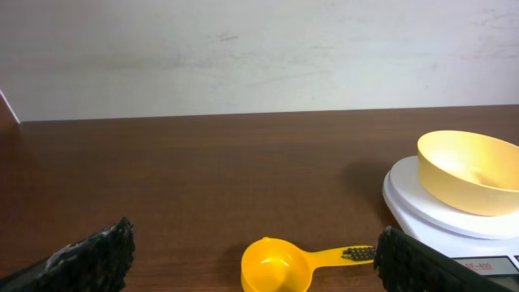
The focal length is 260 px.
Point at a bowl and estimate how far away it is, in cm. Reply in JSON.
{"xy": [467, 161], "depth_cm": 33.5}
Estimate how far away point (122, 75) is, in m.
0.57
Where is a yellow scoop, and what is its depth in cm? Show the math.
Position in the image: (280, 266)
Opposite edges: (242, 264), (354, 264)
Size in the image = 354 - 242 = 112 px
Real size ~ 11.1 cm
Distance = focal length * real size / size in the image = 260 * 11.1 / 112 = 25.8 cm
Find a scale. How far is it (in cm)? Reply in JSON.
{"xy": [474, 238], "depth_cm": 26.6}
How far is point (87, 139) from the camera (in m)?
0.53
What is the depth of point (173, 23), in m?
0.53
